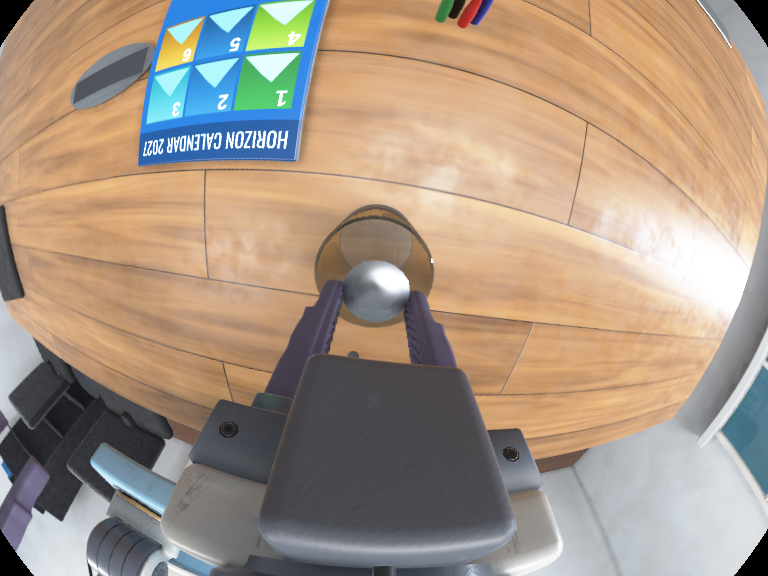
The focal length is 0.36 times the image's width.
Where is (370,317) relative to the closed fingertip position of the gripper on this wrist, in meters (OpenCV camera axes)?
(-0.002, 0.012, -0.005)

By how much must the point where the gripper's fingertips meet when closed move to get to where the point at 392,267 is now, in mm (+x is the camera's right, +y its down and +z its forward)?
(11, -17, -16)

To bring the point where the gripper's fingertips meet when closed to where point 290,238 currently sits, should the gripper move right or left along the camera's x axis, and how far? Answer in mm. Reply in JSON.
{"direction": "left", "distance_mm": 99}

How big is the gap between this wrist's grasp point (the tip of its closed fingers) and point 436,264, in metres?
0.154

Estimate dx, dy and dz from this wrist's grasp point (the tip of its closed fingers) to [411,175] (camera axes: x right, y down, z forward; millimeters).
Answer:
(34, -122, 96)

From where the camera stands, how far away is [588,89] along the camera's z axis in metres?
0.208

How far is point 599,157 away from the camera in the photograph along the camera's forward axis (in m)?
0.244

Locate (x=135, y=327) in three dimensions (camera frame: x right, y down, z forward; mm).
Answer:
(-445, 71, 342)

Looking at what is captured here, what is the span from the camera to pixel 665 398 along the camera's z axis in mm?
482

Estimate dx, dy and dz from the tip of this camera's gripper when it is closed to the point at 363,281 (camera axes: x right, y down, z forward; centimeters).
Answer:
(-0.6, -1.0, -1.6)

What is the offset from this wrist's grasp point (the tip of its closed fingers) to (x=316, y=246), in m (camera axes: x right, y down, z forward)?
(-0.069, -0.052, 0.126)

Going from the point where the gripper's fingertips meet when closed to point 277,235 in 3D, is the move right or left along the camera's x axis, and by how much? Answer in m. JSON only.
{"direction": "left", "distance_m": 0.114}

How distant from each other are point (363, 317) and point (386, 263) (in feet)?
0.120

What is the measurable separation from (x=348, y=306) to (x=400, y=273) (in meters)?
0.037

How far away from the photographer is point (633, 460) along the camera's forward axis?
1.285m

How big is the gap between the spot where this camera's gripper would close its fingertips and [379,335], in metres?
0.182

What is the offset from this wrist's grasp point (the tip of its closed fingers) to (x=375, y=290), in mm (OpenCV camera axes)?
(1, -5, -14)

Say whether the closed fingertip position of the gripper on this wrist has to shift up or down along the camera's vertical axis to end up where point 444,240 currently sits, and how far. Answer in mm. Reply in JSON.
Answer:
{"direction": "up", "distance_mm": 58}

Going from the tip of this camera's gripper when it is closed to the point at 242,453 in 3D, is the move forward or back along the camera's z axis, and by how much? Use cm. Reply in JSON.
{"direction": "back", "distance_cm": 12.4}

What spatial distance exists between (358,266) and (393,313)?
0.116 feet
